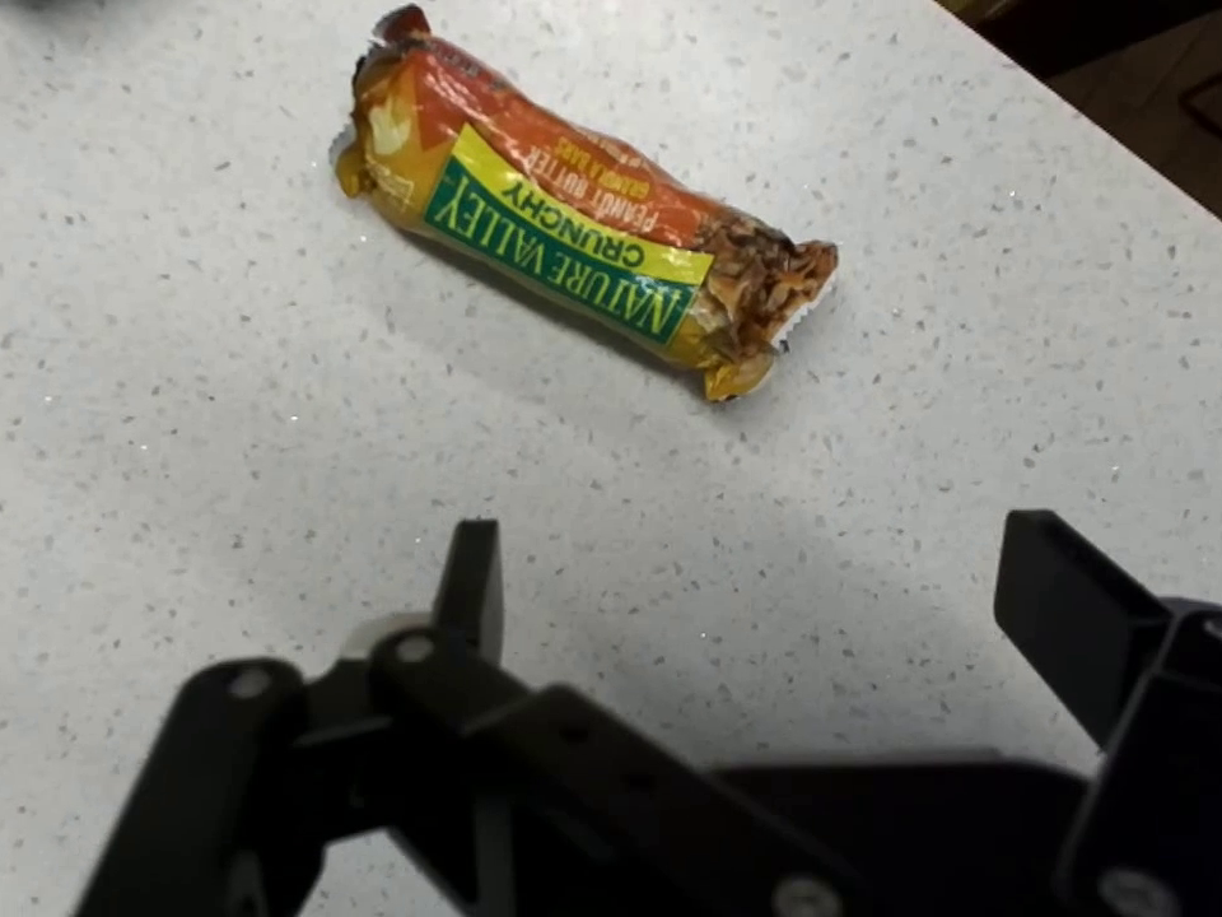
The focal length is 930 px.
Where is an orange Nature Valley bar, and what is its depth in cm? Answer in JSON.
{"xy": [568, 228], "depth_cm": 21.6}
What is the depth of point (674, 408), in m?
0.253
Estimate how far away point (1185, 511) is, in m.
0.258
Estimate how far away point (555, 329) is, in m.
0.249
